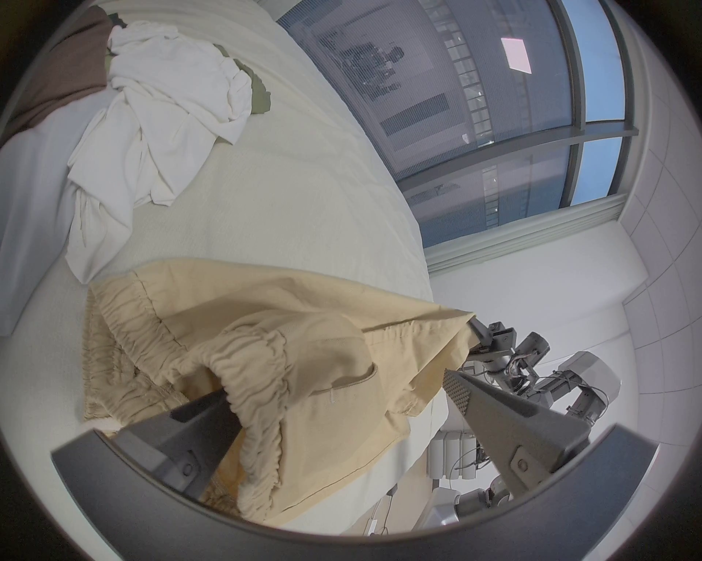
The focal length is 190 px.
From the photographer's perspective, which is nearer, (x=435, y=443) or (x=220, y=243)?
(x=220, y=243)

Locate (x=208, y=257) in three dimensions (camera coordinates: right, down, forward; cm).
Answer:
(-12.6, -2.2, 14.2)

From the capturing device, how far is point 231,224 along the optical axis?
168mm

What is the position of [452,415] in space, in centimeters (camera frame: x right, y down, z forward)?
(123.6, 165.9, 189.9)

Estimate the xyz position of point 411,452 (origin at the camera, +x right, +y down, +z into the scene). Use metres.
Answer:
(0.159, 0.459, 0.394)

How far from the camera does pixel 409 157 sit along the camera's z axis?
1.176 meters

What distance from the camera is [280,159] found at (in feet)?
0.813

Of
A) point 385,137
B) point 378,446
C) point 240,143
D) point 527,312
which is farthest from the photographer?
point 527,312

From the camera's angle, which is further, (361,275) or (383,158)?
(383,158)

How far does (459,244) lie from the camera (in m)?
1.604

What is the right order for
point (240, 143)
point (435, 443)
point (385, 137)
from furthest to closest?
point (435, 443) → point (385, 137) → point (240, 143)

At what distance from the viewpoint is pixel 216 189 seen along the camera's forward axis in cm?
15.5

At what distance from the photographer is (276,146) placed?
0.802ft

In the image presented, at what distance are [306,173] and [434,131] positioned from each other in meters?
1.213

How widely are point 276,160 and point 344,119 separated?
58.7 cm

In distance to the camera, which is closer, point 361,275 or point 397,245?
point 361,275

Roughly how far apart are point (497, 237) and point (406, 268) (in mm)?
1370

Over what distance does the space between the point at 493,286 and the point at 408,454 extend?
1885 millimetres

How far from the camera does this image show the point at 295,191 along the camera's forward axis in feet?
0.866

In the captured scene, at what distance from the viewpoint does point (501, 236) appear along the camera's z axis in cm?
144.5

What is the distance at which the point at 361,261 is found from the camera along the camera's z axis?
1.276 feet

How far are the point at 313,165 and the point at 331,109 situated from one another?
0.429 metres

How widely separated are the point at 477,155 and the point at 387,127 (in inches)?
25.48
